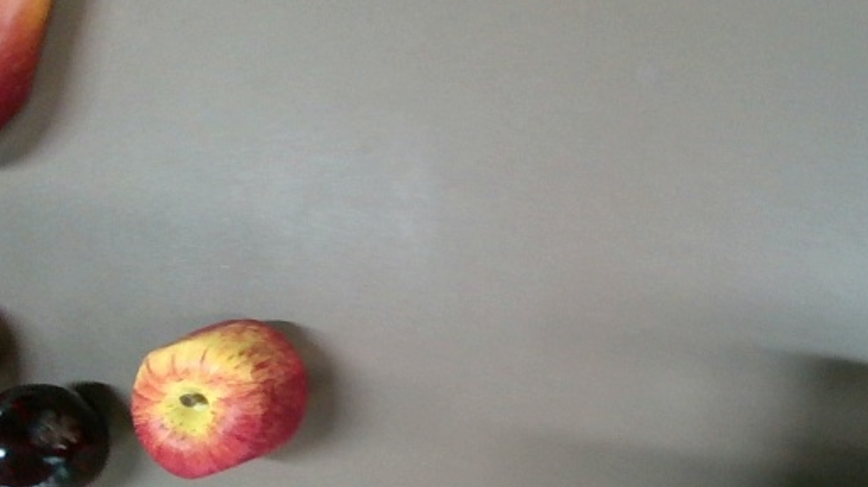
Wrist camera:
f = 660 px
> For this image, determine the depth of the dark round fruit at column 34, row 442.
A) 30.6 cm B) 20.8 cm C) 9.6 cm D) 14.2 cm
A
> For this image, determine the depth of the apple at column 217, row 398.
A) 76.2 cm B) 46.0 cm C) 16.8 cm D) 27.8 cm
D
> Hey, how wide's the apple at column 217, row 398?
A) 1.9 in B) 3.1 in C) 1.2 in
B
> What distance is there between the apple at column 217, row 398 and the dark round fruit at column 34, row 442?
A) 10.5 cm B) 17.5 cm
A
